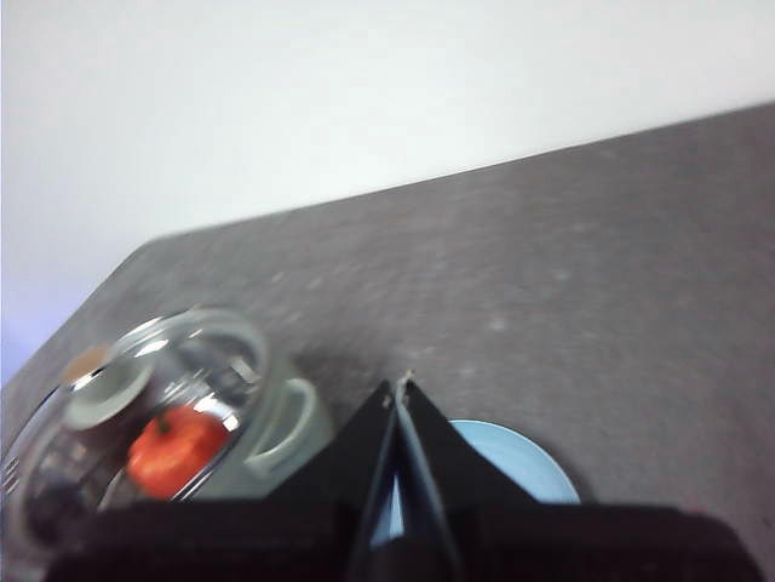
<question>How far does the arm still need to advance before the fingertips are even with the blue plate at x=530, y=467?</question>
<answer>21.2cm.</answer>
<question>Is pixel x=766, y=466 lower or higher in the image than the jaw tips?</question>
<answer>Lower.</answer>
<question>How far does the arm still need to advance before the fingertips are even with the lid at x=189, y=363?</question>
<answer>33.2cm.</answer>
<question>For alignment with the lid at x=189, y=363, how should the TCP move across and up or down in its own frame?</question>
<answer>Left by 19.1cm, down by 17.4cm.</answer>
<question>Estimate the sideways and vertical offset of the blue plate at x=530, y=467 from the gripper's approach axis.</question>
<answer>Right by 9.9cm, down by 19.5cm.</answer>
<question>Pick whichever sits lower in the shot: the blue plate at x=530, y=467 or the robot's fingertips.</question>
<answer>The blue plate at x=530, y=467.</answer>
